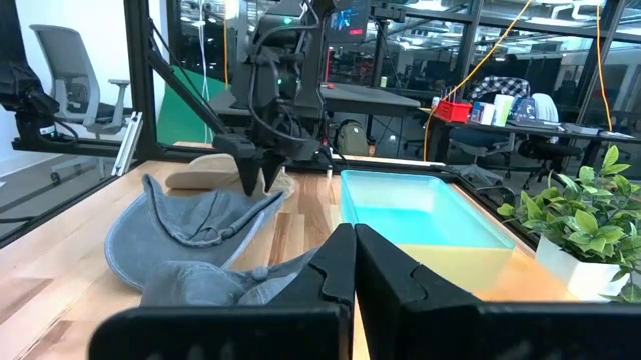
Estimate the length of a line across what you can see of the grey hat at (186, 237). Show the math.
True size ~ 14.8 cm
Endpoints: (111, 227), (246, 245)
Size in pixels = sqrt((246 - 111)**2 + (245 - 227)**2) = 136 px
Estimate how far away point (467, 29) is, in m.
2.734
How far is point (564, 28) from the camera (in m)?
2.844
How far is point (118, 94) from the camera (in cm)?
242.6
